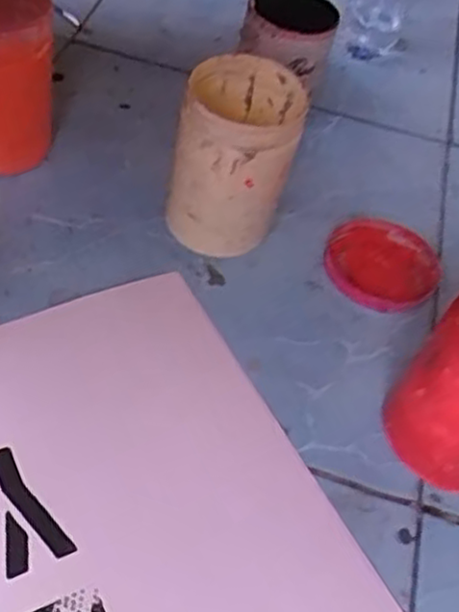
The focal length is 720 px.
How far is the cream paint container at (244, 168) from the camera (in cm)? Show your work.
Edges: (254, 55), (210, 256)
True span ≈ 16.2 cm
Apparent span = √((254 - 210)² + (256 - 55)²) = 206 px
Distance from the camera = focal length · true span / apparent span = 720 · 16.2 / 206 = 56.6 cm
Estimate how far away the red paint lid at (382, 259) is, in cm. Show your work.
Edges: (323, 265), (440, 265)
True span ≈ 9.7 cm
Apparent span = 440 - 323 = 117 px
Distance from the camera = focal length · true span / apparent span = 720 · 9.7 / 117 = 59.7 cm
